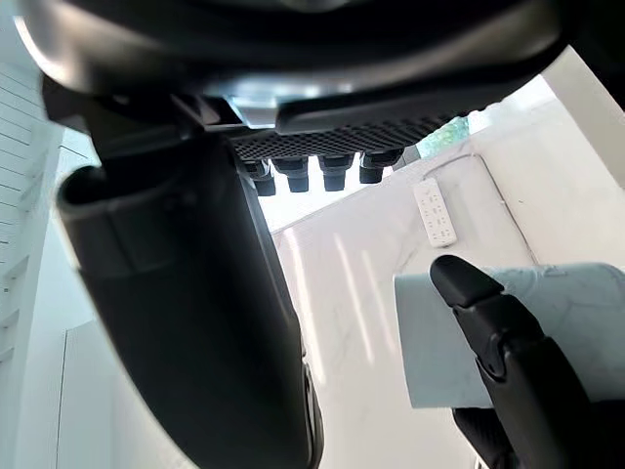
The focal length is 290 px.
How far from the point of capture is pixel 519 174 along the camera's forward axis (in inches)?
22.30

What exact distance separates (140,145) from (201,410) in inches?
2.19

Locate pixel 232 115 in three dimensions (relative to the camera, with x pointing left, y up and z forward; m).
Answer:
(0.019, 0.028, 0.066)

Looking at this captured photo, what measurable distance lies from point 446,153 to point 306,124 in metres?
0.98

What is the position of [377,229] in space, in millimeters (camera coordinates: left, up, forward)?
(-197, 33, 969)

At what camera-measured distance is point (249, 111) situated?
6.5 centimetres

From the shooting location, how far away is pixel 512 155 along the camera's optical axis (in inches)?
22.32

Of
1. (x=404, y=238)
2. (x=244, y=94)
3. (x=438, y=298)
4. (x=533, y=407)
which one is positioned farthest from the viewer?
(x=404, y=238)

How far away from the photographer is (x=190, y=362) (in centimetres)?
5.9

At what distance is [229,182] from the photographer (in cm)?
6.0

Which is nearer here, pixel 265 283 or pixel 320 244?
pixel 265 283

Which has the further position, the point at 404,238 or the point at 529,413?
the point at 404,238

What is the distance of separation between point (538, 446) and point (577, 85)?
390 millimetres

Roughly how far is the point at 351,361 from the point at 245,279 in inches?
35.77

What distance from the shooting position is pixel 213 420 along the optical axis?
6.6 cm

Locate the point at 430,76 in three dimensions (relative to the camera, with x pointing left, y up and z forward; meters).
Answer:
(-0.022, 0.032, 0.058)

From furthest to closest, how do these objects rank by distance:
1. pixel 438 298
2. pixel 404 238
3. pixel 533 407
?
pixel 404 238 → pixel 438 298 → pixel 533 407

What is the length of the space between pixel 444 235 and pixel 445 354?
0.78 meters

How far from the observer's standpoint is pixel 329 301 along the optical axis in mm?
983

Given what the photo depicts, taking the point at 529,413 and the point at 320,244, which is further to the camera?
the point at 320,244

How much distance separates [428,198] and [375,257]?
0.24 metres

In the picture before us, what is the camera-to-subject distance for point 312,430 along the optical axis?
8.3 cm

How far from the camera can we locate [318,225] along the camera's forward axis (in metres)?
1.09
